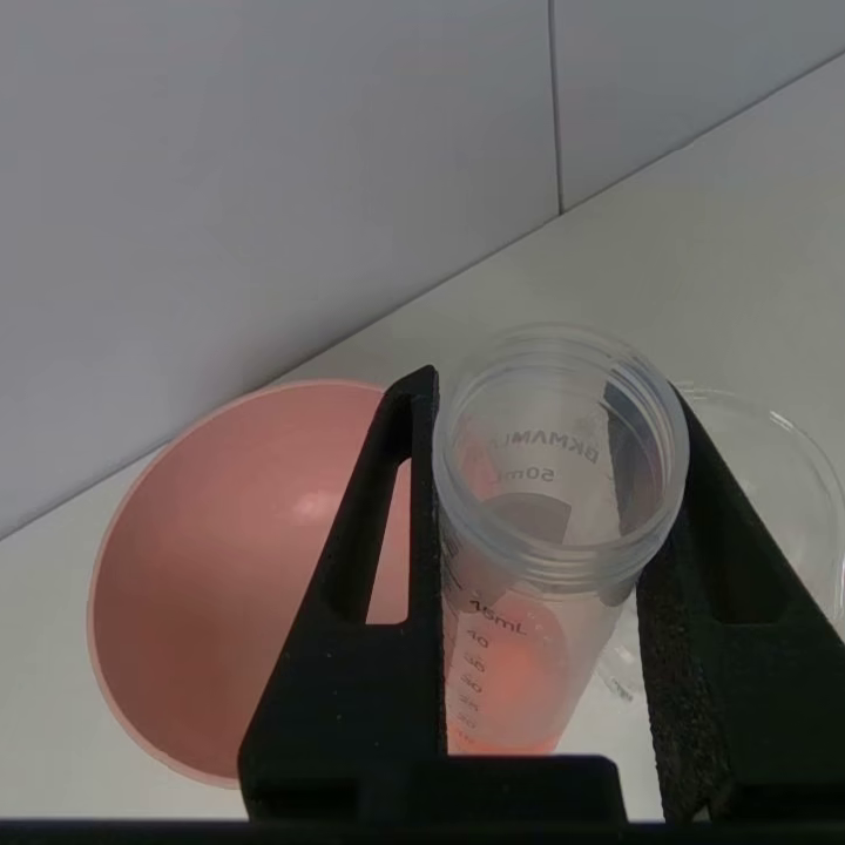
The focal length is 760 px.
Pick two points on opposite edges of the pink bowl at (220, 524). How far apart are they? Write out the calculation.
True size ≈ 13.6 cm
Edge pixels: (138, 743), (273, 387)
Size in pixels = sqrt((273 - 138)^2 + (743 - 387)^2) = 381 px
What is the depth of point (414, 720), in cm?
6.9
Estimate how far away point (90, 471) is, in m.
0.376
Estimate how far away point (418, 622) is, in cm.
8.0
